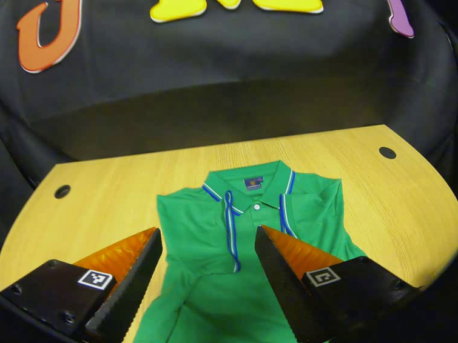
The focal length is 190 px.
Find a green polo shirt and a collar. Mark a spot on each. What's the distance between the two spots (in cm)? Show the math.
Green polo shirt: pixel (205, 288), depth ~ 18.2 cm
Collar: pixel (216, 185), depth ~ 33.2 cm
Gap across the image ~ 12.4 cm
Depth gap = 33.2 - 18.2 = 15.0 cm
Distance = sqrt(gap across the image**2 + depth gap**2) = sqrt(12.4**2 + 15.0**2) = 19.5 cm
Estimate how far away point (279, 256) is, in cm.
9.9
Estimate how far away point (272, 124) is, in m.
0.417
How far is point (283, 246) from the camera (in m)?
0.110
